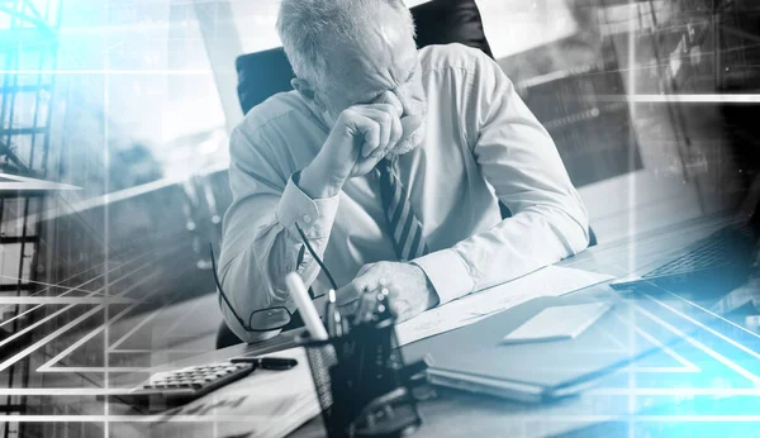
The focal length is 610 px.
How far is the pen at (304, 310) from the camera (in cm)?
97.7
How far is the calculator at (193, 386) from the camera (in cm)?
104.5
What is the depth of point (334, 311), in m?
0.956
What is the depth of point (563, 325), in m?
1.018
